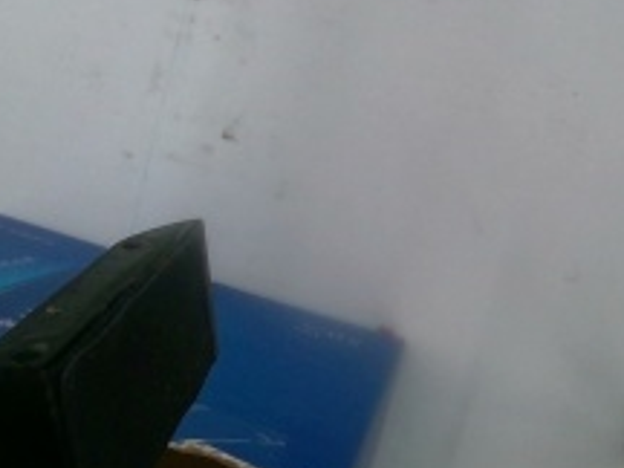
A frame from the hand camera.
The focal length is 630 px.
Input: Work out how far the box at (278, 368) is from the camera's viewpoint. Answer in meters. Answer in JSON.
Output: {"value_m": 0.263}
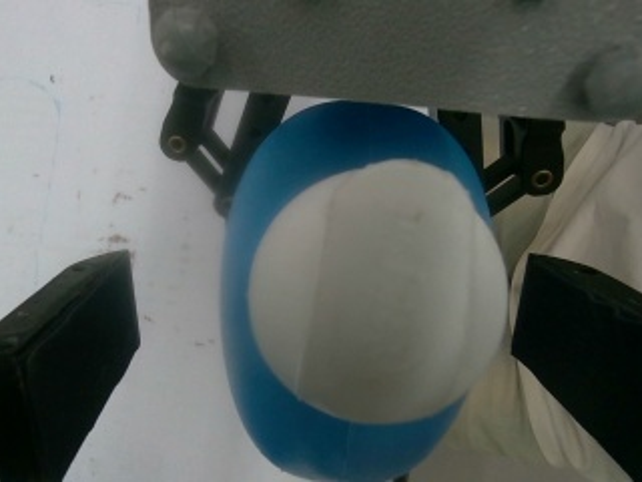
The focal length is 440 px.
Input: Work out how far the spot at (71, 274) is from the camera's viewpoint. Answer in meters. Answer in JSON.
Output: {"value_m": 0.082}
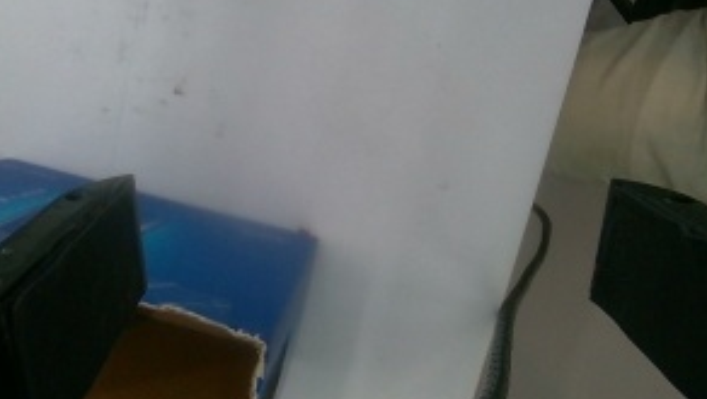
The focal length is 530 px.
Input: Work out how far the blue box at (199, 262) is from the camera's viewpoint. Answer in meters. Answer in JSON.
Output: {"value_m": 0.282}
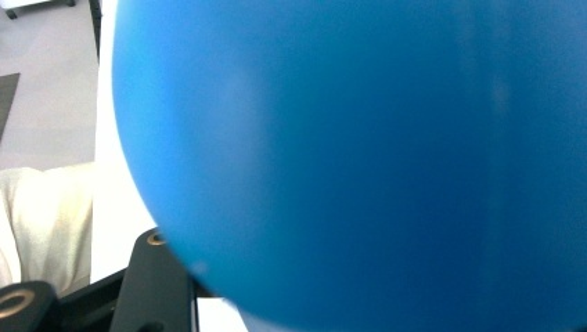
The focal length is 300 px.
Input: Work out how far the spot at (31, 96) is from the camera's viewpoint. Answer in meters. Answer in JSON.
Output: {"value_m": 1.347}
